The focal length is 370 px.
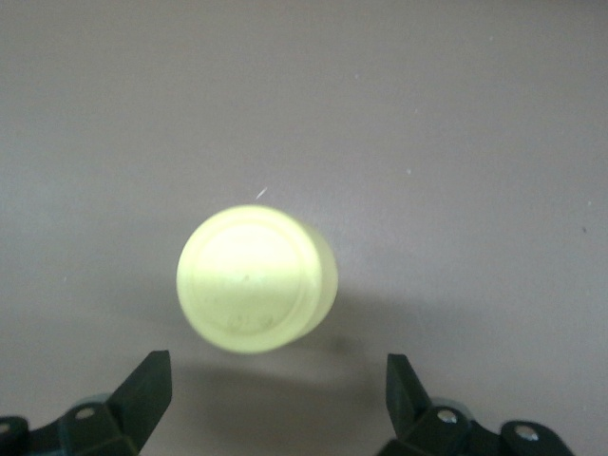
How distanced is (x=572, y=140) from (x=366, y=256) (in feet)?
0.481

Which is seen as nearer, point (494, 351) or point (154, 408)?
point (154, 408)

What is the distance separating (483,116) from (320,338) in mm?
169

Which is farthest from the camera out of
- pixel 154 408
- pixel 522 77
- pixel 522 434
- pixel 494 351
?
pixel 522 77

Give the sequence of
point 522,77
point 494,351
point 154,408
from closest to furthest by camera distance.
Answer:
1. point 154,408
2. point 494,351
3. point 522,77

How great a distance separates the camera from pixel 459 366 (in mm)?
209

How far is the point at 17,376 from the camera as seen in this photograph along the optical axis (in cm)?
21.6

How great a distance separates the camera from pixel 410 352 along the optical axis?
0.211 meters

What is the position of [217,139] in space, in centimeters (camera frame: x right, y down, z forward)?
(-5.6, -5.7, 23.2)

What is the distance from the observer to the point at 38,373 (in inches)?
8.49

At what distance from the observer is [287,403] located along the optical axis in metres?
0.209

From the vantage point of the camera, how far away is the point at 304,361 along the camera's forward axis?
212 millimetres

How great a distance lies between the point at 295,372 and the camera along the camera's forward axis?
0.693 ft

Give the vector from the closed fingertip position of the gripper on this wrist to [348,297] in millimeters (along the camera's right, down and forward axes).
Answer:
(35, -20, 52)

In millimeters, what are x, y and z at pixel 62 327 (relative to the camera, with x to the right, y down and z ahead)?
(-147, 59, 219)

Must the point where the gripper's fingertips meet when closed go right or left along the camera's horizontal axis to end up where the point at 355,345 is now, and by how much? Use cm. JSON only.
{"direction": "right", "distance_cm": 3.9}

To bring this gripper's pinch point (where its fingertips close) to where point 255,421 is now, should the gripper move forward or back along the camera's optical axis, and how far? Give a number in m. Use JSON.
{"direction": "forward", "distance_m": 0.045}

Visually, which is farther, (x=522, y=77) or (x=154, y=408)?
(x=522, y=77)

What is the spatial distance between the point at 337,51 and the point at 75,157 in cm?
18.1

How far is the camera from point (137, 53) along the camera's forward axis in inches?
9.49

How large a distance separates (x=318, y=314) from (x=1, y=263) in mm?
211

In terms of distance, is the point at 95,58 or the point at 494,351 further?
the point at 95,58

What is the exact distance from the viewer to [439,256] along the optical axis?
21.7 cm

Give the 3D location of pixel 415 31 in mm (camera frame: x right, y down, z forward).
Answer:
(71, -129, 237)

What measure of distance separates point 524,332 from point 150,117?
263 mm

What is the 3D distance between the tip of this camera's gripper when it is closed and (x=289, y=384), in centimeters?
5.5

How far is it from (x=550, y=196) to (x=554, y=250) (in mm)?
33
